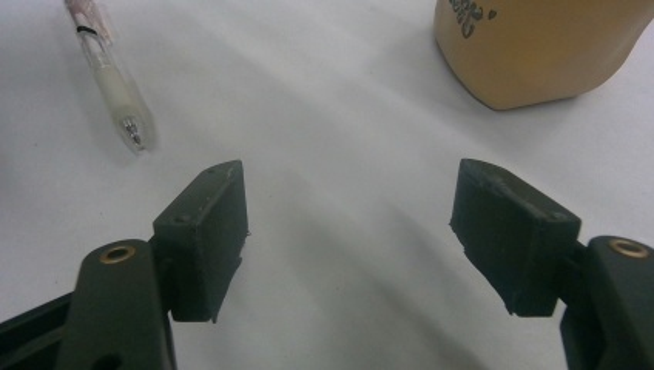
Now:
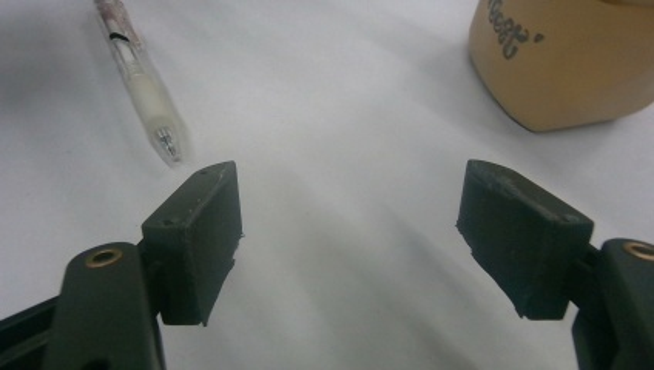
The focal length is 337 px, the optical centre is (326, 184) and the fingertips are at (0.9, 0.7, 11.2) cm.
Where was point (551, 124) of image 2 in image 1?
[514, 102]
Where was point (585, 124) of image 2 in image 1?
[547, 101]
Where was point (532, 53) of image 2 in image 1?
[488, 30]
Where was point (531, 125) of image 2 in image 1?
[495, 104]
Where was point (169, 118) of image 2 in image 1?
[135, 107]
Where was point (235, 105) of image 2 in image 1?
[202, 94]
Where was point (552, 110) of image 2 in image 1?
[512, 87]
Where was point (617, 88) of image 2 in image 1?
[571, 62]
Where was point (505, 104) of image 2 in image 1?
[468, 84]
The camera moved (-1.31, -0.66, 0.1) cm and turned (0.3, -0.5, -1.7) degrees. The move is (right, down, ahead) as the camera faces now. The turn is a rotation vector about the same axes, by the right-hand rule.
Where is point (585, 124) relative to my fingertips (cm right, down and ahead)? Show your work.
In image 1: (547, 101)
Lens distortion: small
Without the rotation = (547, 101) rotated by (-0.3, 0.5, 1.7) degrees = (553, 109)
Disparity in x = 553 − 585 = -32 px
Pixels from centre = 553 − 326 = 227 px
Depth = (focal length × move right − pixels from centre × move ahead) / disparity = (337 × (-1.31) − 227 × 0.1) / (-32) = (-441.47 − 22.7) / (-32) = -464.17 / (-32) = 14.5 cm
Right of the camera ≈ 11.3 cm
Down from the camera ≈ -2.6 cm
From the fingertips = (right, down, depth) − fingertips = (11.3, -2.6, 14.5) − (0.9, 0.7, 11.2) = (10.4, -3.3, 3.3) cm
Between the fingers? no
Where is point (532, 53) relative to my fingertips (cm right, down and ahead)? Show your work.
In image 1: (488, 30)
Lens distortion: small
Without the rotation = (488, 30) rotated by (-0.3, 0.5, 1.7) degrees = (496, 36)
Disparity in x = 496 − 532 = -36 px
Pixels from centre = 496 − 326 = 170 px
Depth = (focal length × move right − pixels from centre × move ahead) / disparity = (337 × (-1.31) − 170 × 0.1) / (-36) = (-441.47 − 17) / (-36) = -458.47 / (-36) = 12.7 cm
Right of the camera ≈ 7.9 cm
Down from the camera ≈ -5.0 cm
From the fingertips = (right, down, depth) − fingertips = (7.9, -5.0, 12.7) − (0.9, 0.7, 11.2) = (7.0, -5.7, 1.5) cm
Between the fingers? no
